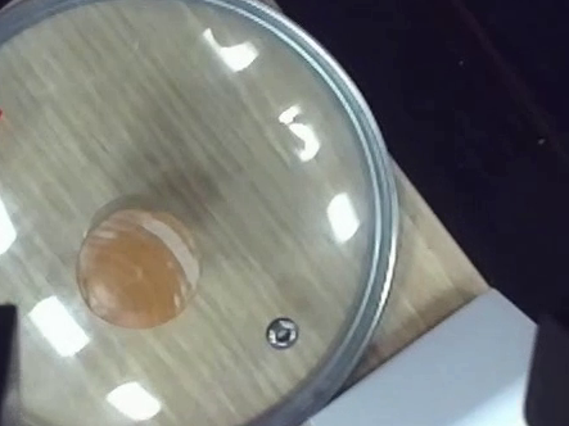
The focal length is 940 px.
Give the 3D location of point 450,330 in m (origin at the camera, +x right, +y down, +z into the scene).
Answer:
(0.055, 0.040, 0.339)

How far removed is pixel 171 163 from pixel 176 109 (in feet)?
0.062

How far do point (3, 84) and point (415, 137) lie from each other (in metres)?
0.960

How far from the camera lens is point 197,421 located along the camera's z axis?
0.348 m

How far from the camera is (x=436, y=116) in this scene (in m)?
1.239

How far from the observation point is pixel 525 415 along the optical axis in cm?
17.4

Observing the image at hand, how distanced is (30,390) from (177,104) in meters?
0.118

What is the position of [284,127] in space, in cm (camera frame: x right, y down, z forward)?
(-0.1, -3.0, 33.7)

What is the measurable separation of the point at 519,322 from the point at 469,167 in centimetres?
94.6

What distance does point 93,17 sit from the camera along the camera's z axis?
1.044 ft

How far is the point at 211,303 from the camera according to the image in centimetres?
34.2

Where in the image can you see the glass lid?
(138,185)

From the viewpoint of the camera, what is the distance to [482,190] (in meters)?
1.263

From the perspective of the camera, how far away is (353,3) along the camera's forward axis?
1.201m

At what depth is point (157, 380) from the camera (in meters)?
0.344

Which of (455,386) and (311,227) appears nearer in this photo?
(455,386)
